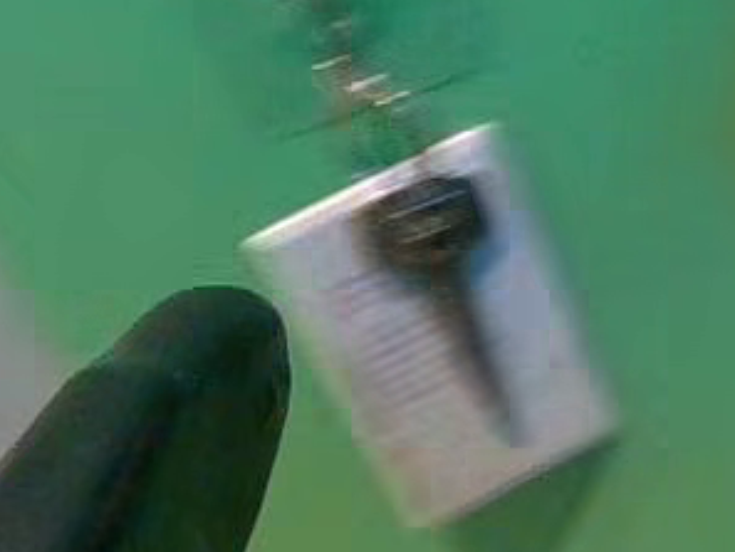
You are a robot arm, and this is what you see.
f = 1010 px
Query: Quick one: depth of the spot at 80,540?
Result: 0.066 m.
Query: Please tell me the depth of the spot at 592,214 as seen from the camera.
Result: 0.210 m.
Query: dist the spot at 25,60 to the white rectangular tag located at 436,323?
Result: 0.099 m.
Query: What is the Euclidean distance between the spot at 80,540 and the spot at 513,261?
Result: 0.153 m.
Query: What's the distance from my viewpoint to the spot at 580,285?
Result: 0.218 m.
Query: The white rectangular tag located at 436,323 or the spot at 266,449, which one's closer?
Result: The spot at 266,449.
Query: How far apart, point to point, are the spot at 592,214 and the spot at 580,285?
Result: 0.018 m.
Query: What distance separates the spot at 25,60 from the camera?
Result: 0.213 m.
